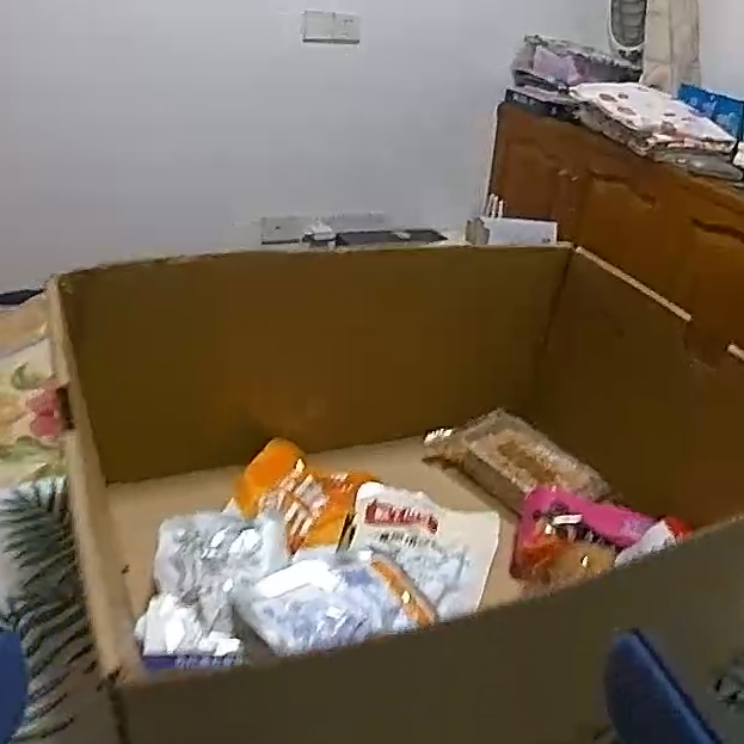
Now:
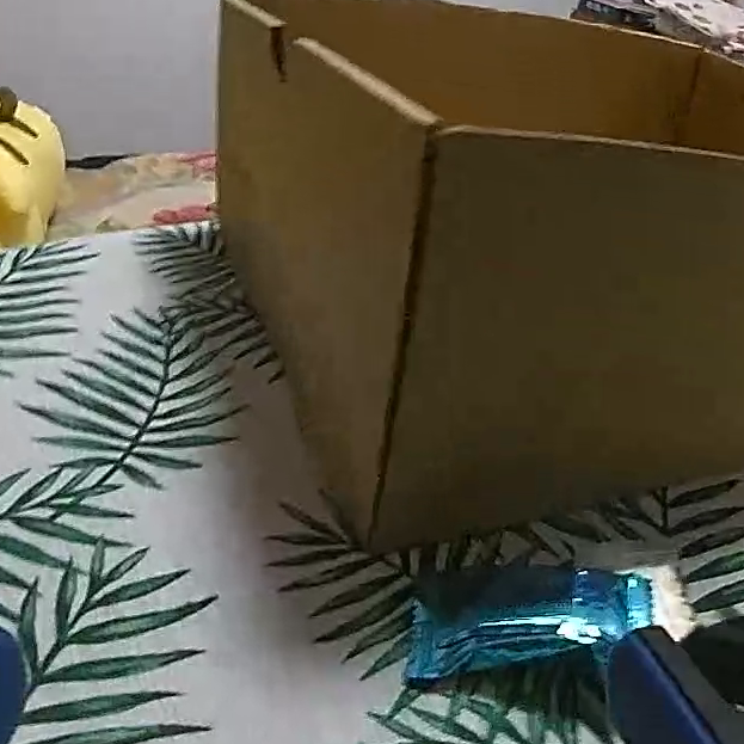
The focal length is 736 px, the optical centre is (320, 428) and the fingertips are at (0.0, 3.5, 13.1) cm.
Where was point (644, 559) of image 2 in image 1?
out of view
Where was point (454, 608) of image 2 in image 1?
out of view
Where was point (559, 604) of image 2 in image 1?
out of view
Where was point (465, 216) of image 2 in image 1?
[160, 731]
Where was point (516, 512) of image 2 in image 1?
out of view
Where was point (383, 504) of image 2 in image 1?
out of view
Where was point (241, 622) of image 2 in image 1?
out of view
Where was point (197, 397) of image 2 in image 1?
[33, 707]
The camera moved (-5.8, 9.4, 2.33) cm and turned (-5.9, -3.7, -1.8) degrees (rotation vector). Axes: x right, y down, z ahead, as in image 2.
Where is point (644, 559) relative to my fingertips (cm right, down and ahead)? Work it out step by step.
Same point in image 1: out of view, so can't triangulate
Estimated depth ≈ 21.4 cm
Right of the camera ≈ 10.2 cm
Down from the camera ≈ 4.1 cm
From the fingertips = (right, down, depth) - fingertips = (10.2, 4.1, 21.4) - (0.0, 3.5, 13.1) = (10.2, 0.6, 8.3) cm
Between the fingers? no
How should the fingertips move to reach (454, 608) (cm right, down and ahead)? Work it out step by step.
Same point in image 1: out of view, so can't triangulate
Estimated depth ≈ 18.6 cm
Right of the camera ≈ 3.5 cm
Down from the camera ≈ 4.7 cm
From the fingertips = (right, down, depth) - fingertips = (3.5, 4.7, 18.6) - (0.0, 3.5, 13.1) = (3.5, 1.2, 5.5) cm
Between the fingers? no
